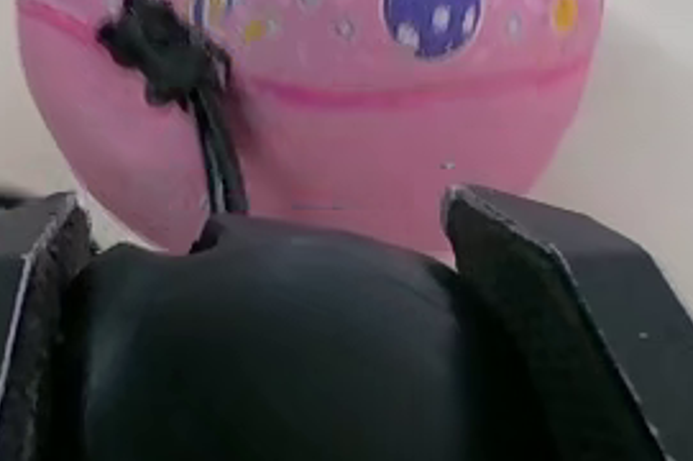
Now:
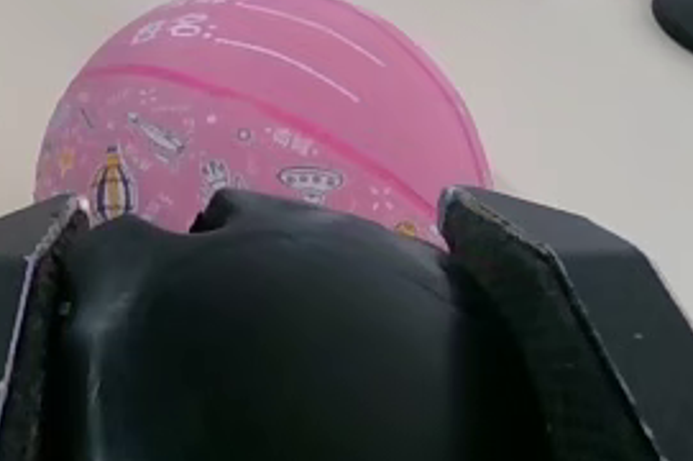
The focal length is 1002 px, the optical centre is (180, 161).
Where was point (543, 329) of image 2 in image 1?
on the gripper
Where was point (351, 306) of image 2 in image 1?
on the gripper
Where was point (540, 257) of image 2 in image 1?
on the gripper
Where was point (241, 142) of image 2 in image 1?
out of view
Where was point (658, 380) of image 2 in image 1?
on the gripper
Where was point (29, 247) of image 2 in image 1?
on the gripper
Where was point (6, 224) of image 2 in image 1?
on the gripper
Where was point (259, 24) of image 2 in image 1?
out of view
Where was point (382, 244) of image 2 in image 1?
on the gripper
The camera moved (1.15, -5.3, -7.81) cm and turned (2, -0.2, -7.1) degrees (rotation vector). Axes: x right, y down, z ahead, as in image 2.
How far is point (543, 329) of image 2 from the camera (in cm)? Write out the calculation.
In image 1: it moves with the camera, so can't triangulate
Depth ≈ 7.2 cm
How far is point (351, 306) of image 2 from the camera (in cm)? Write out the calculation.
In image 1: it moves with the camera, so can't triangulate
Depth ≈ 7.4 cm
